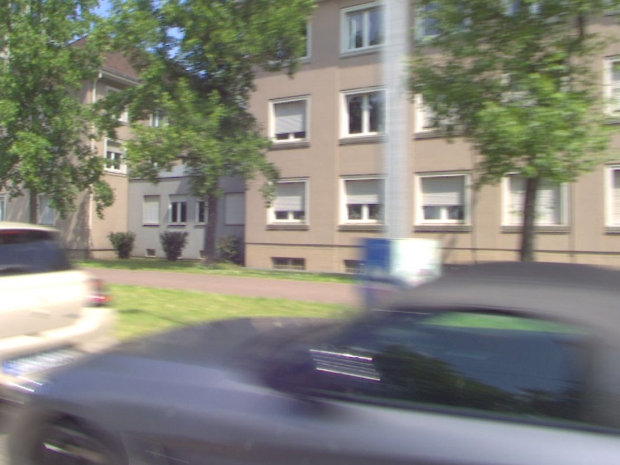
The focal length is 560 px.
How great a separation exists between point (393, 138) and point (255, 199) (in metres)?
21.5

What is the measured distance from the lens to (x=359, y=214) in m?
28.3

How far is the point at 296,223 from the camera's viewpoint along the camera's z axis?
25183mm

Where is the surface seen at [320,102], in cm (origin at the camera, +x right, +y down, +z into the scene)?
(44, -558, 2476)

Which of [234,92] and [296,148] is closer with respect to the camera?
[234,92]

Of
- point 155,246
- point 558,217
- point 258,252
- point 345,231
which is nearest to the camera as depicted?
point 558,217

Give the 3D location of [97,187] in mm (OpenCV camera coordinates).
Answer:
(-10360, -2089, 26121)

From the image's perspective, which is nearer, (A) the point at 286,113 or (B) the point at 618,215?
(B) the point at 618,215

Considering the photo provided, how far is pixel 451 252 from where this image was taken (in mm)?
22350

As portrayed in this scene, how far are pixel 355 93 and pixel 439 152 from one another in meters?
4.46

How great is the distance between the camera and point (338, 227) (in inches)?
960

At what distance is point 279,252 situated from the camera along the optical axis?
2561cm

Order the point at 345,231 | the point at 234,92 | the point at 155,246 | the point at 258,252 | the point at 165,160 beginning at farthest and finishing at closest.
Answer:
the point at 155,246 → the point at 258,252 → the point at 345,231 → the point at 234,92 → the point at 165,160

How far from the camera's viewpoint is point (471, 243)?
22005 millimetres

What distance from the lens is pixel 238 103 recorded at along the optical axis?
2111 cm

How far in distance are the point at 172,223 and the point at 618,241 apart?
21.1 metres

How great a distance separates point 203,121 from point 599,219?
1389cm

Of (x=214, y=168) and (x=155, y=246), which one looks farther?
(x=155, y=246)

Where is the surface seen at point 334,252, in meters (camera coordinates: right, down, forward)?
(1.02, 0.83, 24.46)

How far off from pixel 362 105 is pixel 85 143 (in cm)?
1497

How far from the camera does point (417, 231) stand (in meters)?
22.9

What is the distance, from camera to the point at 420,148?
22863 mm

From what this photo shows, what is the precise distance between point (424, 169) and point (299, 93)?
666 centimetres
